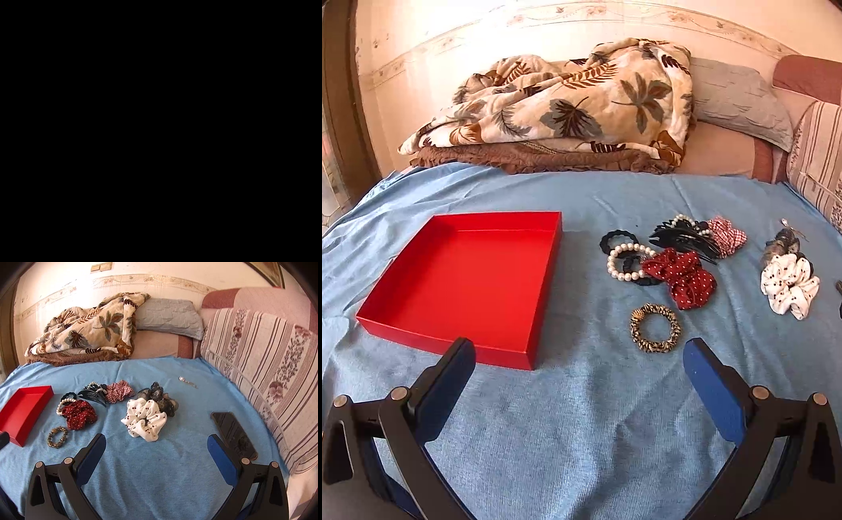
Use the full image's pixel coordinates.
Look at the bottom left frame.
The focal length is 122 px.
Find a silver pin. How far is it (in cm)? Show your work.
Pixel: (188, 382)
Edges: (178, 377), (197, 386)
Apparent size = sqrt((197 - 178)^2 + (386 - 377)^2) = 21 px
Actual size ≈ 7.6 cm
Distance = focal length * actual size / apparent size = 122 * 7.6 / 21 = 44.2 cm
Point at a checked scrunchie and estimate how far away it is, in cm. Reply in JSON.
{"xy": [118, 391], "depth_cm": 32.0}
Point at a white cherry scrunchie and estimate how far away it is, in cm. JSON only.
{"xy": [146, 421], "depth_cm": 23.8}
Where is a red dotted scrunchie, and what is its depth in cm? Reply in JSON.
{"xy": [80, 414], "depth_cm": 23.7}
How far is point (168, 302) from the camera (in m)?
0.586
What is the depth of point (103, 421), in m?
0.264
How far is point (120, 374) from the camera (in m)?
0.447
